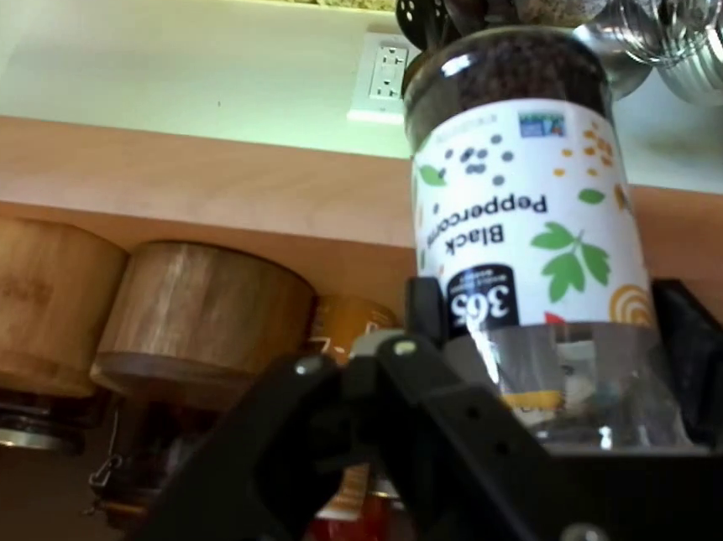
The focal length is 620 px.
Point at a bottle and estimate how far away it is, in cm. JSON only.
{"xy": [529, 252], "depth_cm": 14.5}
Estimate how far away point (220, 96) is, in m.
0.65
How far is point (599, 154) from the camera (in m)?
0.16
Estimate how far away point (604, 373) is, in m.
0.14
